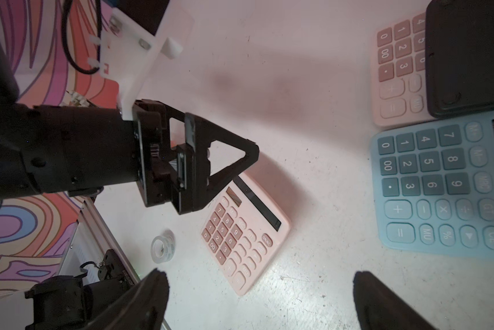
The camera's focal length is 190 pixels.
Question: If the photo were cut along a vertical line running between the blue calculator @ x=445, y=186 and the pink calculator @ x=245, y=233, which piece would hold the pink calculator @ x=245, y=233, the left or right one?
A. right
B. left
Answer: B.

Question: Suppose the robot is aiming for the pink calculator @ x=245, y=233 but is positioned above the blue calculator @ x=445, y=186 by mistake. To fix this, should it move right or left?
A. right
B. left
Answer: B.

